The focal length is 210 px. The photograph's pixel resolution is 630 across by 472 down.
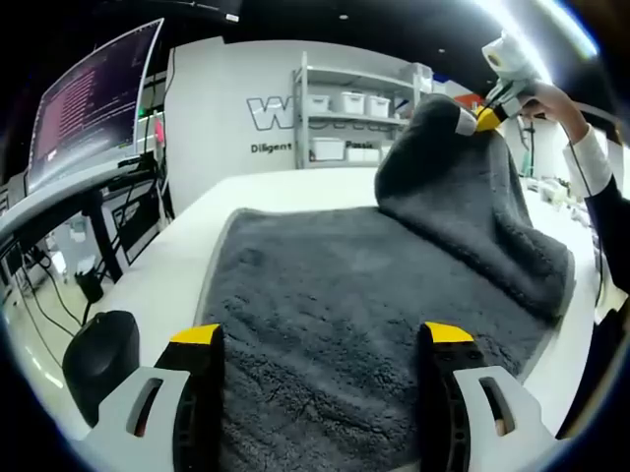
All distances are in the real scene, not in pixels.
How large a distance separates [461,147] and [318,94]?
2721mm

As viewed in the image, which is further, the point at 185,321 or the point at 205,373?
the point at 185,321

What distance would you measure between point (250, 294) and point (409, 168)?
0.279 meters

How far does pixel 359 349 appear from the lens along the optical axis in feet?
0.354

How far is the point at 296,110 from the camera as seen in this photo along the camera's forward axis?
2379mm

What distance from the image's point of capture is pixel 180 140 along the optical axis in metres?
2.038

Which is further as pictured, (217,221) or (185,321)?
(217,221)

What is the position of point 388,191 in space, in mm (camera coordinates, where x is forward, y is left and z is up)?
(320, -113, 70)

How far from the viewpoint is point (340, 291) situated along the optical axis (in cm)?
15.9

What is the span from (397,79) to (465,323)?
362.5 cm

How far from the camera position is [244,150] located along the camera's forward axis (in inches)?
95.45

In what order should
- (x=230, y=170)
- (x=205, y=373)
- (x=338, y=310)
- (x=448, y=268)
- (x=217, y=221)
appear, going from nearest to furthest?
(x=205, y=373) < (x=338, y=310) < (x=448, y=268) < (x=217, y=221) < (x=230, y=170)

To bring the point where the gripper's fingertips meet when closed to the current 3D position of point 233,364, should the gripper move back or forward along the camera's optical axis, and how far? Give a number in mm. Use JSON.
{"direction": "back", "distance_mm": 29}

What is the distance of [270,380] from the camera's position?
89 mm

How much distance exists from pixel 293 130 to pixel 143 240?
2260 millimetres

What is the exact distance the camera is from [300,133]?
2417 mm

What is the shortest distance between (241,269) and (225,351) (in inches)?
3.66

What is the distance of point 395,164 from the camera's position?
0.974 ft

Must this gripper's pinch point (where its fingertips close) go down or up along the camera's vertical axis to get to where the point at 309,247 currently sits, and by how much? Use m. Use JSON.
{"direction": "up", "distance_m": 0.037}

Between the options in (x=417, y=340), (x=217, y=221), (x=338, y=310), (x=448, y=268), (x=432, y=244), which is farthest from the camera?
(x=217, y=221)

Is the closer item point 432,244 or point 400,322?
point 400,322

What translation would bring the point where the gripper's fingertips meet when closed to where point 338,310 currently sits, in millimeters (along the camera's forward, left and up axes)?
(16, -16, -3)

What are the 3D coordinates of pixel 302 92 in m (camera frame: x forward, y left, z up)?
(1.817, 0.163, 1.480)

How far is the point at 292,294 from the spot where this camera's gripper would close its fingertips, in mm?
37

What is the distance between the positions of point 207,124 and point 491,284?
290.3 centimetres

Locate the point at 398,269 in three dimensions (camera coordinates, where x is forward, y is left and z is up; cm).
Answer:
(18.1, -7.3, -3.2)

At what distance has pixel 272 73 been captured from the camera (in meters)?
2.104
